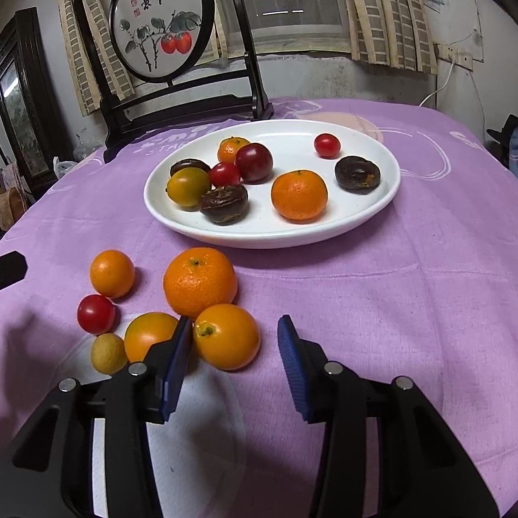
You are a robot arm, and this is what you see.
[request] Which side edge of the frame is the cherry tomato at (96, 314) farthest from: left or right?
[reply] Right
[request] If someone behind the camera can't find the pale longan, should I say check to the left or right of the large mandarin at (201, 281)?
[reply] Left
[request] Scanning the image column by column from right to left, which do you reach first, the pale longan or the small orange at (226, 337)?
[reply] The small orange
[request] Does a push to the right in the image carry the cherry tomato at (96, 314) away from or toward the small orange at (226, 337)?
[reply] Toward
